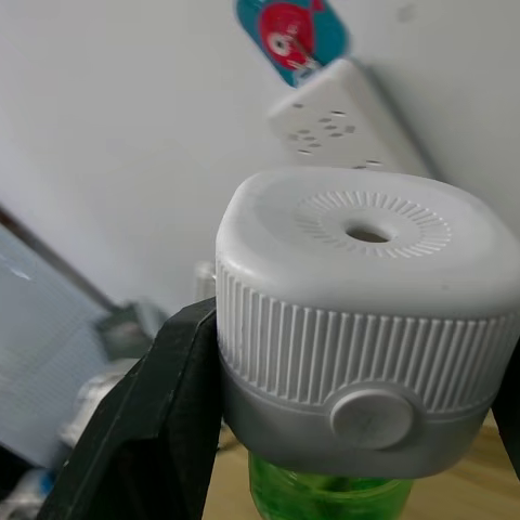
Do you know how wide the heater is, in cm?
5.1 centimetres or so.
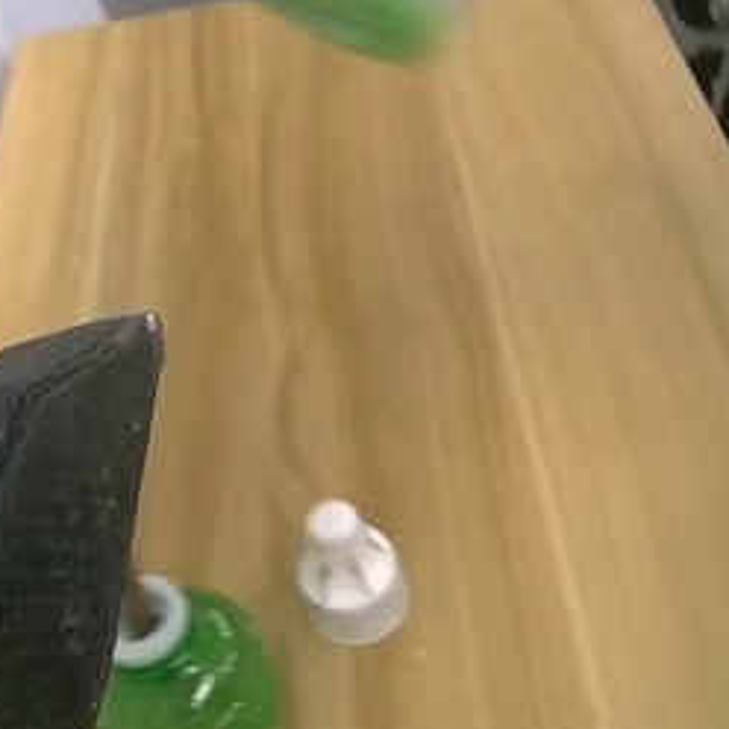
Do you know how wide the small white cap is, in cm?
2.7 centimetres or so.
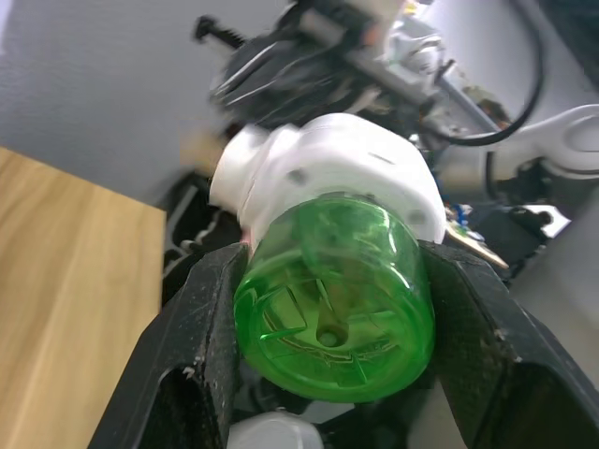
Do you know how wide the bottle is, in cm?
4.2 centimetres or so.
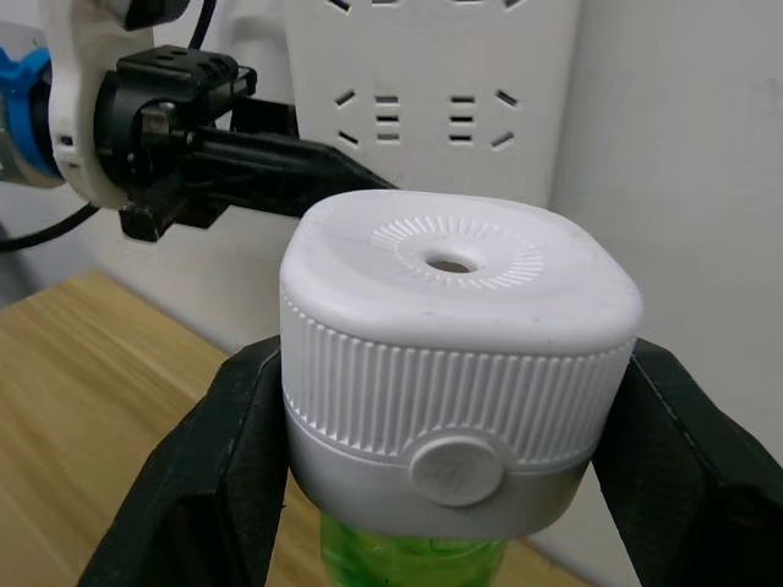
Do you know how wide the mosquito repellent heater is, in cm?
5.1 centimetres or so.
